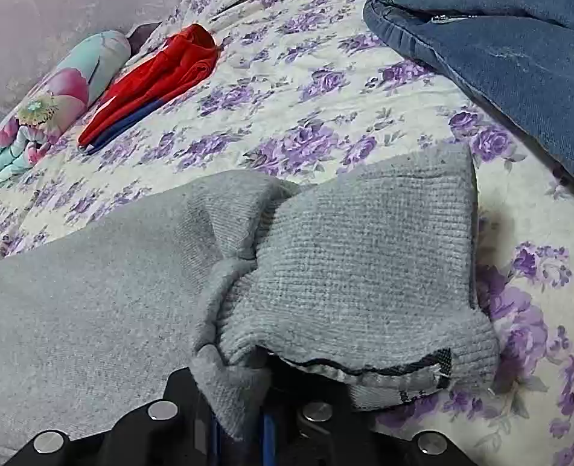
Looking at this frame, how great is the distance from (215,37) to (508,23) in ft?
1.720

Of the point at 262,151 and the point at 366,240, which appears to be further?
the point at 262,151

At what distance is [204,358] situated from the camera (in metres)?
0.088

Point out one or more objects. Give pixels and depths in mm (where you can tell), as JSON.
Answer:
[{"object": "pants", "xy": [47, 317]}, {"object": "folded red garment", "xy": [156, 82], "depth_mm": 431}, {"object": "ribbed grey cuff", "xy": [361, 268], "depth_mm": 95}, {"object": "folded floral blanket", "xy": [47, 111], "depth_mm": 567}]

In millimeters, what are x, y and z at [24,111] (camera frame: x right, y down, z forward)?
(-489, -239, 550)

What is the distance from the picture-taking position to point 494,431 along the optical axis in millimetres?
81

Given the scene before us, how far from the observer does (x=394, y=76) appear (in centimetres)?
23.0

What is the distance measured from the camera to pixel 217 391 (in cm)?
8.2

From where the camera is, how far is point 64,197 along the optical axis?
0.392 m

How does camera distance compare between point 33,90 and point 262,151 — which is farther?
point 33,90

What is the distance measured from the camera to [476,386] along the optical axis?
0.280ft

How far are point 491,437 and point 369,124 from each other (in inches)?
6.81

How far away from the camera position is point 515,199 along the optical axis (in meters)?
0.125

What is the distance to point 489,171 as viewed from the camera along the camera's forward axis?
141 mm

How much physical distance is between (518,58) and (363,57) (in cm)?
16.0

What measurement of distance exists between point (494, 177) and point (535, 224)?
0.100 ft

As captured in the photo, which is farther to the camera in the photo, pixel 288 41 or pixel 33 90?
pixel 33 90

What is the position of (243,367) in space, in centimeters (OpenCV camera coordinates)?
(-1.0, 3.3, 8.6)
